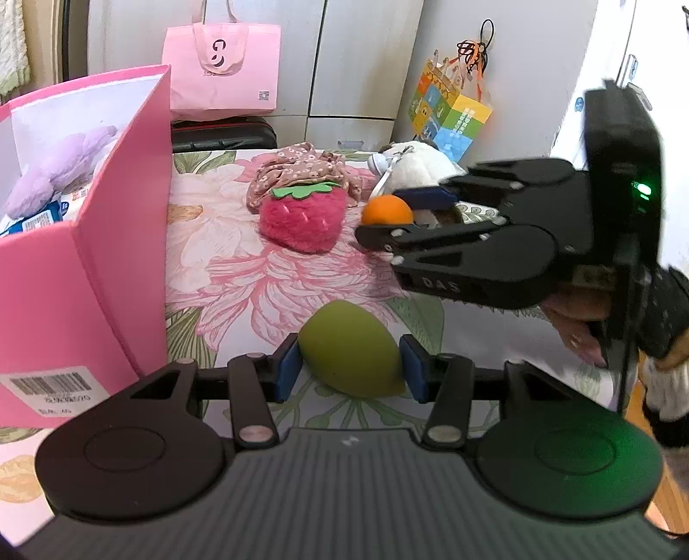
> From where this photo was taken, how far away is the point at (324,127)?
From the viewpoint of this photo, the point at (324,127) is 1005 mm away.
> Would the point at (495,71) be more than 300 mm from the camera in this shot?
yes
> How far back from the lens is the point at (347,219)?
The point at (347,219) has a depth from the camera of 271 mm.
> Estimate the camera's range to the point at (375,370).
Relative to the camera, the point at (375,370) sits at a depth of 131 mm.
